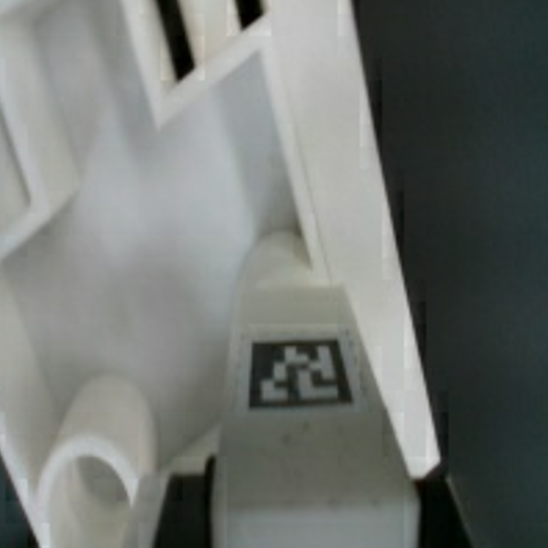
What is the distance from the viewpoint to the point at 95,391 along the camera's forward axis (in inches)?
6.07

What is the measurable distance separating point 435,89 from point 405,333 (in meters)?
0.05

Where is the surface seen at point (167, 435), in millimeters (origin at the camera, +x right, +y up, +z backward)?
(-40, -35, -166)

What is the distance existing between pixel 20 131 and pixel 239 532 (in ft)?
0.31

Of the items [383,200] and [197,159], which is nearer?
[383,200]

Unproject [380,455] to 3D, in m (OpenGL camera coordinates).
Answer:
(0.017, -0.017, -0.071)

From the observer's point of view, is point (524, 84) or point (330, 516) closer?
point (330, 516)

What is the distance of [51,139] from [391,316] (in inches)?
4.30

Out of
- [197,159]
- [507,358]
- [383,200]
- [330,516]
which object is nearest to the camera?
[330,516]

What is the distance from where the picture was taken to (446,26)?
0.500 ft

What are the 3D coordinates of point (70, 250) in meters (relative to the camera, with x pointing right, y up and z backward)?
(-0.070, 0.005, -0.152)

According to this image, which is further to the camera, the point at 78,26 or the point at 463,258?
the point at 463,258

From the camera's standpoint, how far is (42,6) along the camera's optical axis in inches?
5.25

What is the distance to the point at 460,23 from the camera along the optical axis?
15.3 centimetres

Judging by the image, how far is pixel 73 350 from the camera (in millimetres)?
158

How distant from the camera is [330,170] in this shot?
0.416 ft

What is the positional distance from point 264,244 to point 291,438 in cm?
8.0

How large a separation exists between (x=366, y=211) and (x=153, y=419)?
91 mm

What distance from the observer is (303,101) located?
123 mm

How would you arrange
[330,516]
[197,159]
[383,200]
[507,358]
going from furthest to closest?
[507,358] → [197,159] → [383,200] → [330,516]

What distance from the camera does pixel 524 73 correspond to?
15.8 cm

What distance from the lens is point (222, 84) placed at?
14.8 cm

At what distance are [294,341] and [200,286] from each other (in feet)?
0.24
